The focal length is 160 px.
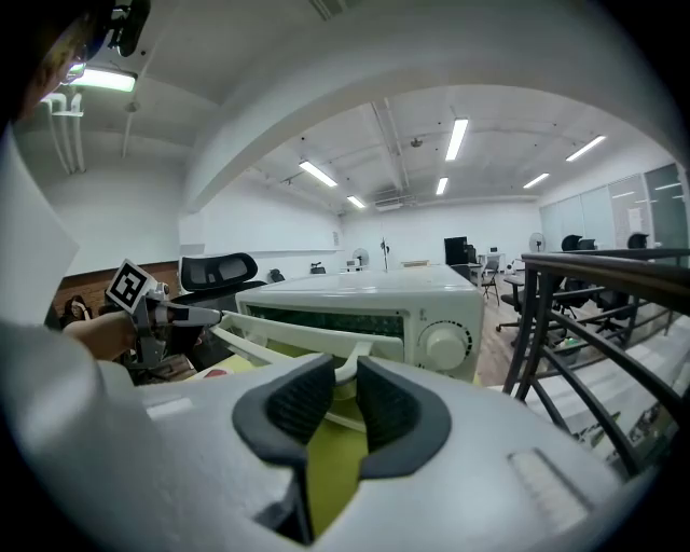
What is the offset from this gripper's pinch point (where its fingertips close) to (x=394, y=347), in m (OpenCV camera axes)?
(0.049, 0.011, 0.022)

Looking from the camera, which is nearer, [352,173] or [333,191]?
[352,173]

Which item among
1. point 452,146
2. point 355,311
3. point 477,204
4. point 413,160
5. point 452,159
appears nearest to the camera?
point 355,311

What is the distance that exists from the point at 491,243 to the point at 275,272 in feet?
21.947

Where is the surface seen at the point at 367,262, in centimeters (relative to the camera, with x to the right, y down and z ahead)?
(83.4, -42.0, 613.0)

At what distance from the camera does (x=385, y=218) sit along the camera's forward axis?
583.2 cm

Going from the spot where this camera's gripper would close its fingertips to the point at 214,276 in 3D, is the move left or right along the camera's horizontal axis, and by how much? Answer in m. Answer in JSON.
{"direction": "left", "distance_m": 0.566}

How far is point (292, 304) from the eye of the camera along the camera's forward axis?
232 mm

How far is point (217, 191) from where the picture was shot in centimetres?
163.4

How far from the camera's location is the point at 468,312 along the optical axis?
0.128m

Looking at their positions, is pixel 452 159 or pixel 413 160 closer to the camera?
pixel 452 159

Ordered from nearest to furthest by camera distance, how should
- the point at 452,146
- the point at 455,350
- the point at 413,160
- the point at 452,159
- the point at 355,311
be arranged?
the point at 455,350 < the point at 355,311 < the point at 452,146 < the point at 452,159 < the point at 413,160

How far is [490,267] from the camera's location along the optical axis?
2.713 m

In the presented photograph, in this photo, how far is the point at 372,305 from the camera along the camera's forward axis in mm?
175

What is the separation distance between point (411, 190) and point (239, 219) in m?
5.324

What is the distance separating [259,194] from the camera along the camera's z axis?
3.212 m

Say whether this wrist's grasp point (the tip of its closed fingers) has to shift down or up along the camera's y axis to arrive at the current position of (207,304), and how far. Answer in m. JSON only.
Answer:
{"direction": "down", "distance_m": 0.077}

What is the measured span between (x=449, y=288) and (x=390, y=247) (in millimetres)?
6002

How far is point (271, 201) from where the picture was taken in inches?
138.01

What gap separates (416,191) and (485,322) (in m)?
4.833

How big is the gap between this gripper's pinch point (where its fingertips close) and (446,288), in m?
0.121

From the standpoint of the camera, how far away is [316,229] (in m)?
5.034

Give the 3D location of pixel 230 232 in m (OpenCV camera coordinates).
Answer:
(-2.203, -0.789, 2.675)

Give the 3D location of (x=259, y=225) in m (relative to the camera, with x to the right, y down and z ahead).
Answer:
(-1.902, -1.055, 3.265)

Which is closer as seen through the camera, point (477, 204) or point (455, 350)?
point (455, 350)

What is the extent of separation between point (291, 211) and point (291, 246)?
955 mm

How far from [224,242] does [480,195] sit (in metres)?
7.343
